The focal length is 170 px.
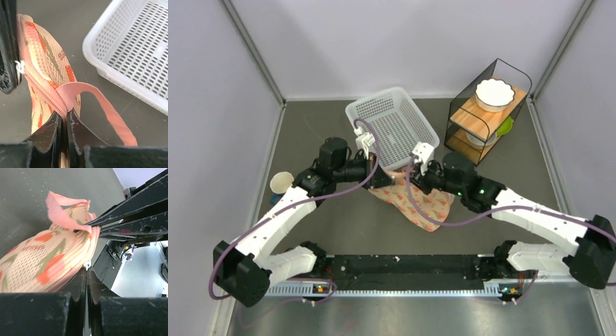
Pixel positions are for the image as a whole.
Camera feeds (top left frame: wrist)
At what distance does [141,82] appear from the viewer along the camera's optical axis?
0.378 m

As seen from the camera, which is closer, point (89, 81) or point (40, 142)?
point (40, 142)

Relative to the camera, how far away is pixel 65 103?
12.4cm

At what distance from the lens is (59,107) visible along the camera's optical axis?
12.0 centimetres

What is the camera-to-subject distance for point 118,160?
3.3 centimetres

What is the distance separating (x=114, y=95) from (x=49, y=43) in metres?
0.250

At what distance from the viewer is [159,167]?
0.032m

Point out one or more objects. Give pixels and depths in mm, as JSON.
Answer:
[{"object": "laundry bag", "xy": [47, 64], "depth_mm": 132}, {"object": "white basket", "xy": [157, 51], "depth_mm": 413}]

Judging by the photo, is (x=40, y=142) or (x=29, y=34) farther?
(x=29, y=34)

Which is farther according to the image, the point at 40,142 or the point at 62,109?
the point at 62,109

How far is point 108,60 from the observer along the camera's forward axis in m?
0.390

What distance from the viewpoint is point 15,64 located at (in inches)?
4.76

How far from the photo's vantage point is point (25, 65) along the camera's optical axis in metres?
0.124

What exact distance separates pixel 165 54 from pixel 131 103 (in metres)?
0.149

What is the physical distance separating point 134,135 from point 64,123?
0.267 metres

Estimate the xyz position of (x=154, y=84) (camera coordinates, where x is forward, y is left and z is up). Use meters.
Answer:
(0.380, -0.151, -0.002)

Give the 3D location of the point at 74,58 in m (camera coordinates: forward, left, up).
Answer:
(0.394, 0.022, 0.059)

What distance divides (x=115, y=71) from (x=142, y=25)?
22.9 centimetres
